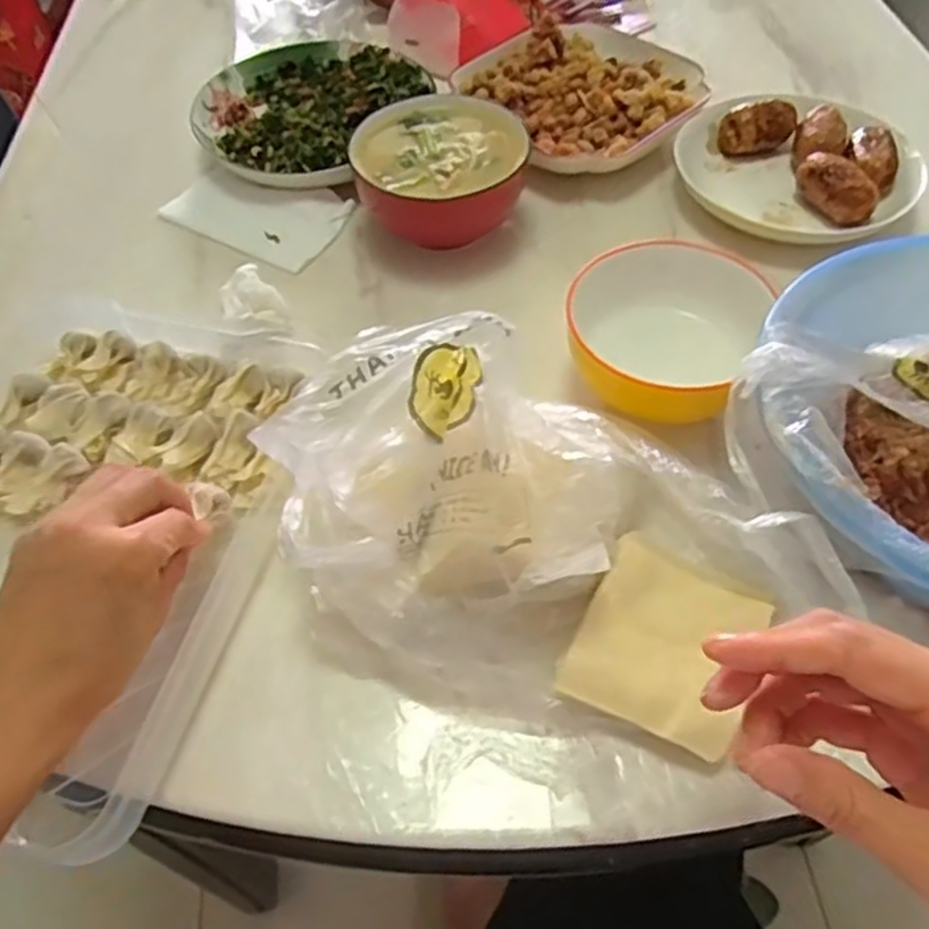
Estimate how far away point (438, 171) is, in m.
0.557
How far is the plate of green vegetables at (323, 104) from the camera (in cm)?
67.3
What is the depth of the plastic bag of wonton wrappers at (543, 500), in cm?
37.5
